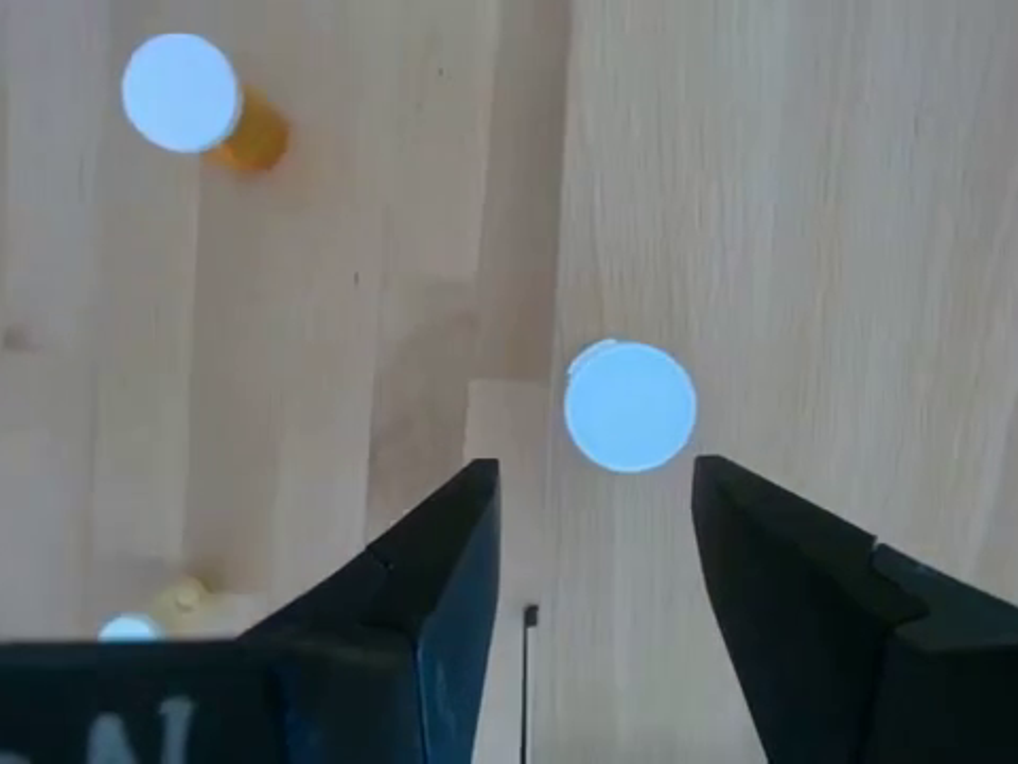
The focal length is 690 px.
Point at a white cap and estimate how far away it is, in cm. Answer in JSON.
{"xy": [183, 88], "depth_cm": 27.0}
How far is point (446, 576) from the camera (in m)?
0.069
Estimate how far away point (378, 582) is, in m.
0.067
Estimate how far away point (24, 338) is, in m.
0.343
